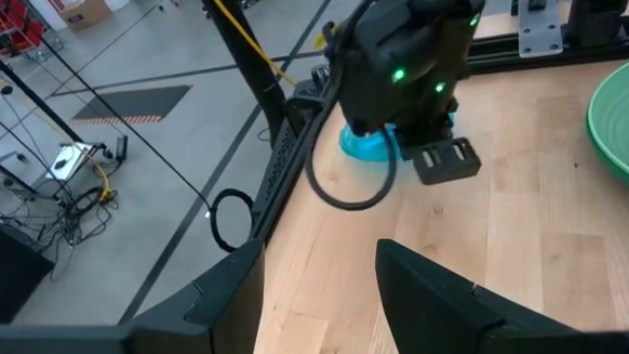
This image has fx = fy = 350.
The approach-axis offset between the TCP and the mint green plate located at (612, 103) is 286 mm.
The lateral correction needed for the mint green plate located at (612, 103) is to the right.
